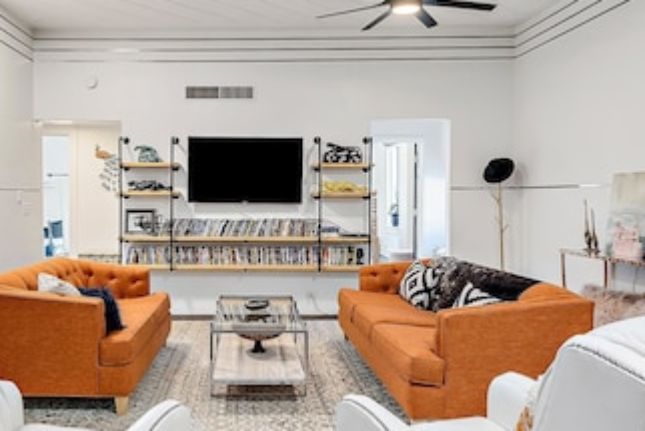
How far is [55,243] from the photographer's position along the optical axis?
8.43m

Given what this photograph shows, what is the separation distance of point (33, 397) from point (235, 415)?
4.34 ft

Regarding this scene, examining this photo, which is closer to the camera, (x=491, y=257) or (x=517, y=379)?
(x=517, y=379)

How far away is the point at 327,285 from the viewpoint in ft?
21.7

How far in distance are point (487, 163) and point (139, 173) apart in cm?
399

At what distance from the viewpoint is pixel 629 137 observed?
5.03 meters

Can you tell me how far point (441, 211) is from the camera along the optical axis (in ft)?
25.7

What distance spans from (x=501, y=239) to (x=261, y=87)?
3244 mm

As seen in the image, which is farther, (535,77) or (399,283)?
(535,77)

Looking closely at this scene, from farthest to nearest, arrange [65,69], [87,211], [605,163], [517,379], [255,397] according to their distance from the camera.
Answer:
1. [87,211]
2. [65,69]
3. [605,163]
4. [255,397]
5. [517,379]

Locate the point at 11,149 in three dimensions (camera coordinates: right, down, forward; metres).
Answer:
(-3.21, -0.68, 5.61)

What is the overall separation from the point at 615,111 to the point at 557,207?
1.19 metres

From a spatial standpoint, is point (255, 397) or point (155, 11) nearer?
point (255, 397)

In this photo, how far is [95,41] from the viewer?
20.8 ft

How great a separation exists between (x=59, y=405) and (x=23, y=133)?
3.57m

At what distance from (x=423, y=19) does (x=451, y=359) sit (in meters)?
2.93

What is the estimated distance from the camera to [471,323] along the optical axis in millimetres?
3303

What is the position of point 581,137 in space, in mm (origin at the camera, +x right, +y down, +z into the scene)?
(2335, -727, 5695)

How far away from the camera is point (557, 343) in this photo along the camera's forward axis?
352cm

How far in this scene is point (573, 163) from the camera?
5.81 m

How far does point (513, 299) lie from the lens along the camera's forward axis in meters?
3.99

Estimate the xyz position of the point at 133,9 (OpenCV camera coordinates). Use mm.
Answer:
(-1917, -2082, 5627)

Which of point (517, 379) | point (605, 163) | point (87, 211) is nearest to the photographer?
point (517, 379)
